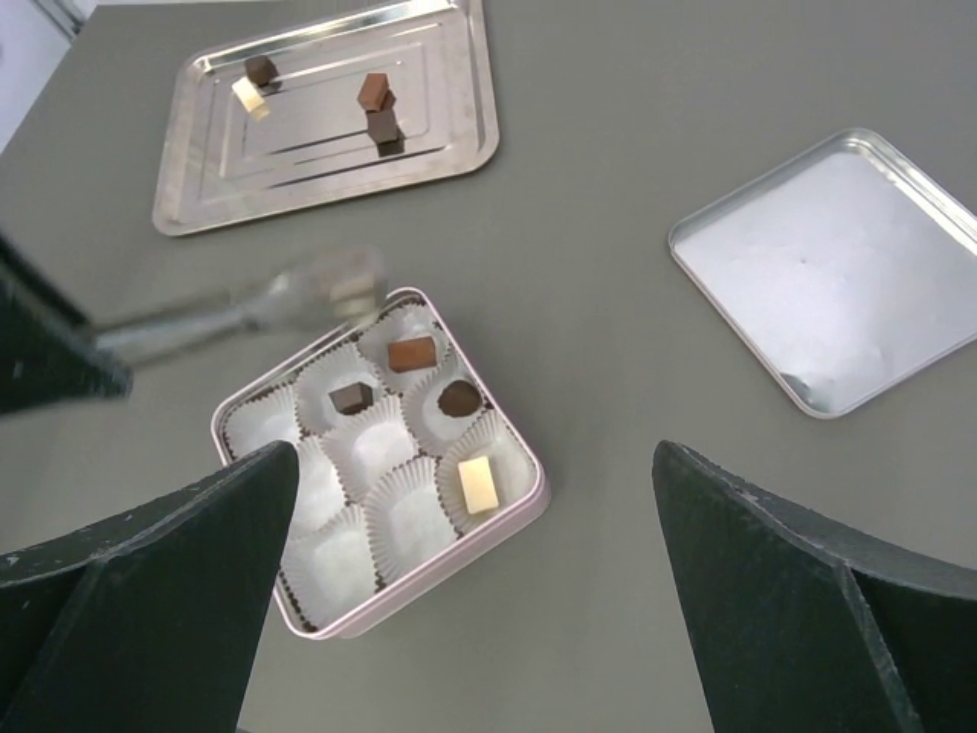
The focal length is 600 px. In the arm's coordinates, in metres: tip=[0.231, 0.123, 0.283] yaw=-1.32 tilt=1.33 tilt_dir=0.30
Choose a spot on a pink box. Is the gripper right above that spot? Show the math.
Pink box: pixel (440, 562)
Spot straight below the gripper: (562, 581)
Gap right in the image: about -0.069 m
Gap up in the image: about 0.007 m
Image right, in the arm's axes = (cos(yaw), sin(yaw)) = (cos(-1.32), sin(-1.32)) = (0.248, -0.969)
Image up, in the arm's axes = (-sin(yaw), cos(yaw)) = (0.969, 0.248)
Move = gap right * image right + gap up * image up = -0.069 * (0.248, -0.969) + 0.007 * (0.969, 0.248) = (-0.010, 0.069) m
Goal = tip + move = (0.231, 0.123) + (-0.010, 0.069) = (0.221, 0.192) m
Distance to move = sqrt((-0.010)^2 + 0.069^2) = 0.070 m
Lined up (within 0.02 m)? 0.070 >= 0.02, so no
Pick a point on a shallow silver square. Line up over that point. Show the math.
Shallow silver square: pixel (832, 275)
Spot straight below the gripper: (562, 581)
Gap right in the image: about 0.210 m
Gap up in the image: about 0.204 m
Image right, in the arm's axes = (cos(yaw), sin(yaw)) = (cos(-1.32), sin(-1.32)) = (0.248, -0.969)
Image up, in the arm's axes = (-sin(yaw), cos(yaw)) = (0.969, 0.248)
Move = gap right * image right + gap up * image up = 0.210 * (0.248, -0.969) + 0.204 * (0.969, 0.248) = (0.250, -0.153) m
Goal = tip + move = (0.231, 0.123) + (0.250, -0.153) = (0.481, -0.030) m
Distance to move = sqrt(0.250^2 + (-0.153)^2) = 0.293 m
Lined up to begin with (within 0.02 m)? 0.293 >= 0.02, so no
